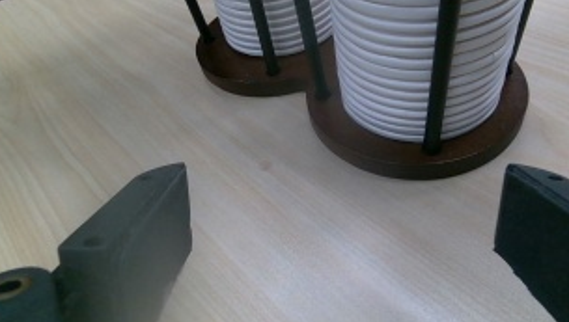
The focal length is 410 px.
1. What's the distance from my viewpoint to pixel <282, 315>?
6 inches
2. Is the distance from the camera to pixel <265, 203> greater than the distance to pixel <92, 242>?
Yes
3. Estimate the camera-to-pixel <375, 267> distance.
6 inches
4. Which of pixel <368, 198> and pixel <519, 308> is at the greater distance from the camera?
Pixel <368, 198>
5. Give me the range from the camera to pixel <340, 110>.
8 inches
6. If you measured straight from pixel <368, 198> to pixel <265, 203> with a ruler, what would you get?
2 inches
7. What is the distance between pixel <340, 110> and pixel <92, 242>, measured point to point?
6 inches
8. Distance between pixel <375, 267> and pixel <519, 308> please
2 inches
